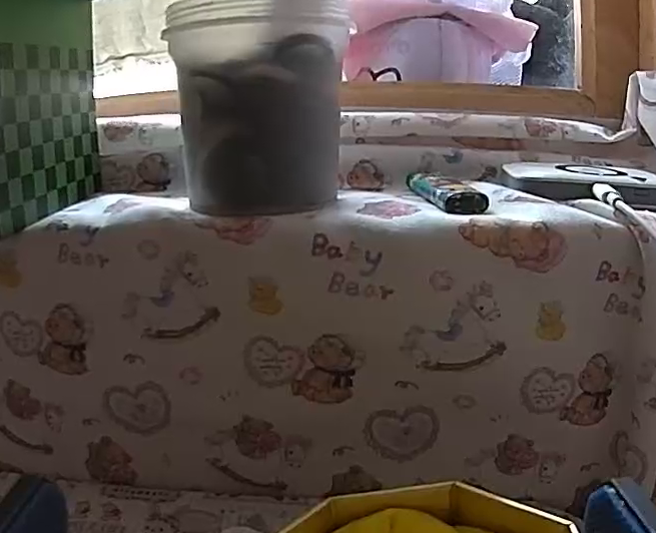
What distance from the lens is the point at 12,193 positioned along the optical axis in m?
0.262

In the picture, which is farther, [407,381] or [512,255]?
[407,381]

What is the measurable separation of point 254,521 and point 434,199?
178 mm

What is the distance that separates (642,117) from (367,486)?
10.99 inches

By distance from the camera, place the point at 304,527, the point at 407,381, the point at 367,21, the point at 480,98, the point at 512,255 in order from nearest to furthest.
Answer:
the point at 304,527, the point at 512,255, the point at 407,381, the point at 480,98, the point at 367,21

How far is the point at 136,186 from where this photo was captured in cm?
37.1

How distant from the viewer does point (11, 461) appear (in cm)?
30.5

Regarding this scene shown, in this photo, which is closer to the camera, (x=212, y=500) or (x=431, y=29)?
(x=212, y=500)

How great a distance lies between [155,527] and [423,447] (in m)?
0.136

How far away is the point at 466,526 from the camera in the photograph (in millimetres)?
211

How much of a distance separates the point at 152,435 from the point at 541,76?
0.380 meters

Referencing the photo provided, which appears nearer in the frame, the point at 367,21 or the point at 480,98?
the point at 480,98

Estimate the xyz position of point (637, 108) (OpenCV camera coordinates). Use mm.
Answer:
(199, -104, 352)

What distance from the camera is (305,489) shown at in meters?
0.297

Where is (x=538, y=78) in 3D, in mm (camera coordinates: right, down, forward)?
(167, -152, 456)

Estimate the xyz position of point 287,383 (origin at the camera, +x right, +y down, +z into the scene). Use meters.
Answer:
(-0.019, 0.054, 0.284)

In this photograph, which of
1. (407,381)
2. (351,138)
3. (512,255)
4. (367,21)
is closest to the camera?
(512,255)

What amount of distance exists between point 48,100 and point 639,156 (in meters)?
0.354

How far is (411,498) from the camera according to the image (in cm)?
21.6

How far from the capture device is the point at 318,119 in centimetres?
28.4

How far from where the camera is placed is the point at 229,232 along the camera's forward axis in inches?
10.47

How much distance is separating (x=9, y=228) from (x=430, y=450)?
0.229 metres

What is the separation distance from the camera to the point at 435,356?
0.271 metres
